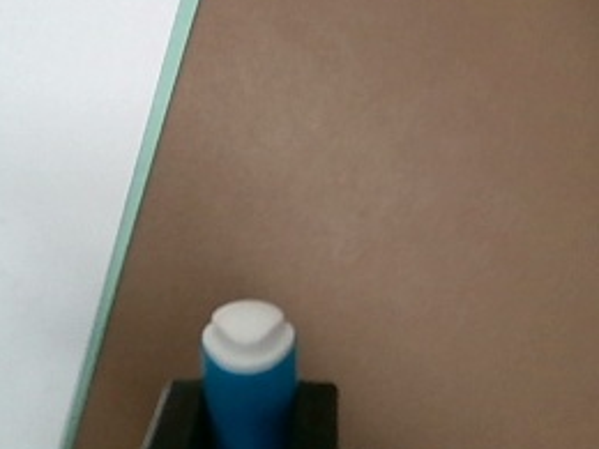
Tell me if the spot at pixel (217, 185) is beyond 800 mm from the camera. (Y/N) N
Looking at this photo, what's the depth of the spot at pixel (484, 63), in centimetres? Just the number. 41.6
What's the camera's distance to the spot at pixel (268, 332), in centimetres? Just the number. 14.5
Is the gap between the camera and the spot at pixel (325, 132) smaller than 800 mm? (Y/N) Y
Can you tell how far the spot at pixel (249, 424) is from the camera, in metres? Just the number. 0.148
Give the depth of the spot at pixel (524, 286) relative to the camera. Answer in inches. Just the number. 16.4
